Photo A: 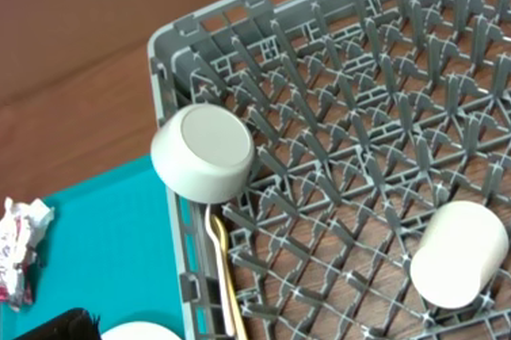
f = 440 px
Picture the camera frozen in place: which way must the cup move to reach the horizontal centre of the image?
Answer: Left
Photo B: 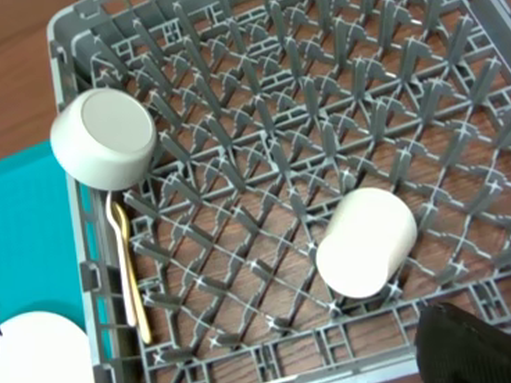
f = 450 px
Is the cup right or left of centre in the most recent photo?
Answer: Right
